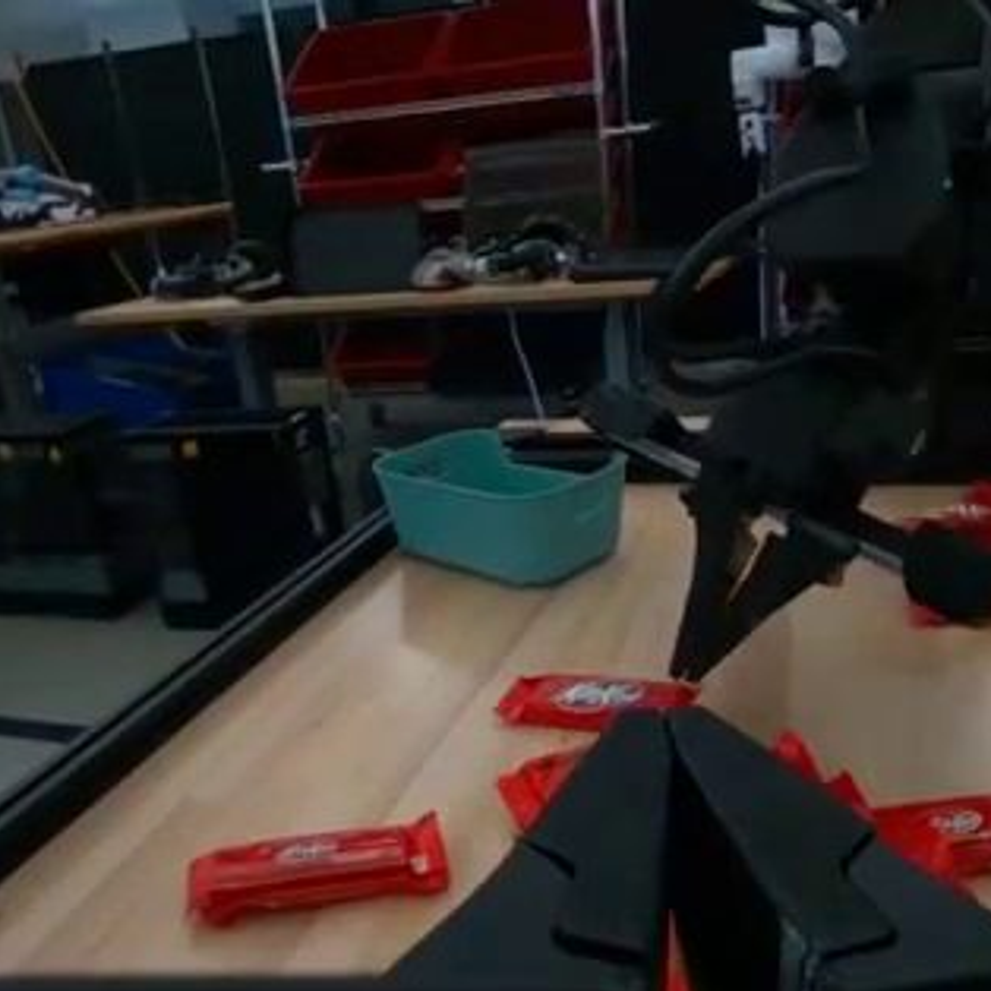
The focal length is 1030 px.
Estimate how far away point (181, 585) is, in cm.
262.2
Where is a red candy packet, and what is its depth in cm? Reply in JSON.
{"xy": [320, 869], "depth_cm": 35.6}
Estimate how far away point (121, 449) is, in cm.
261.3
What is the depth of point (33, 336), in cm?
321.5
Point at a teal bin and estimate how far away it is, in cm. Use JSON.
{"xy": [503, 519], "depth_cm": 59.2}
